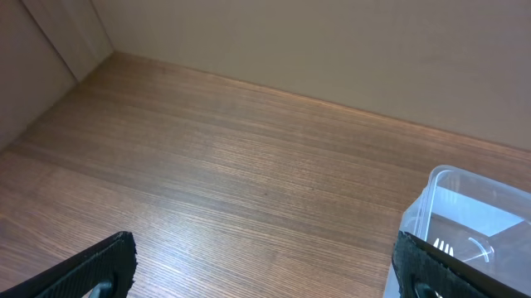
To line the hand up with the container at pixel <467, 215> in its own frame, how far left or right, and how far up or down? 25.0 cm to the right, 14.7 cm down.
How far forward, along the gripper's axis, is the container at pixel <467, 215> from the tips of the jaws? 19.1 cm.
